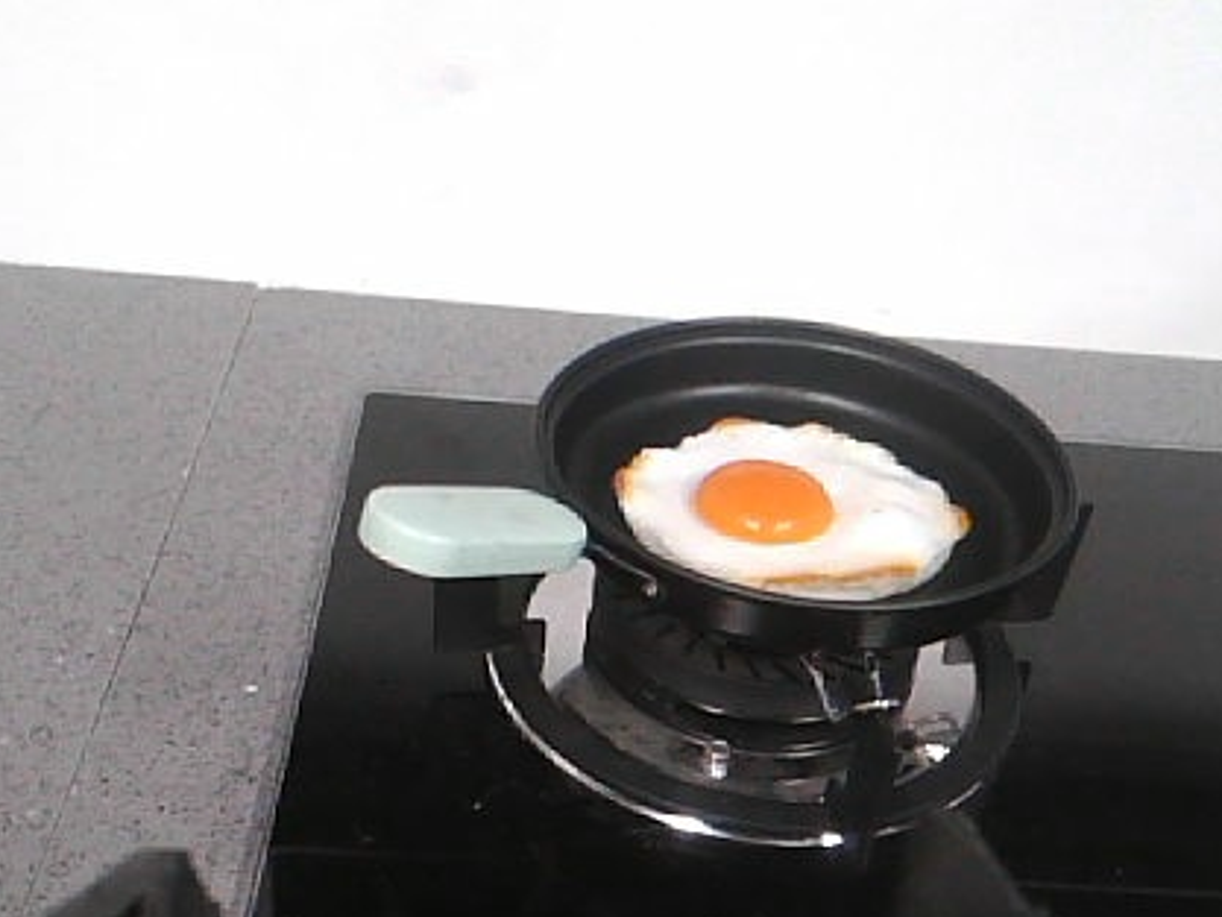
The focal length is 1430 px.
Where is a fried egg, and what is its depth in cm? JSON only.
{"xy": [804, 511], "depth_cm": 43.0}
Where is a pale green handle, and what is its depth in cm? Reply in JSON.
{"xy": [441, 531], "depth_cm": 33.7}
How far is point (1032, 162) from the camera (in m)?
0.654
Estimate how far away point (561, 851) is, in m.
0.415
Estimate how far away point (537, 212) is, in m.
0.669
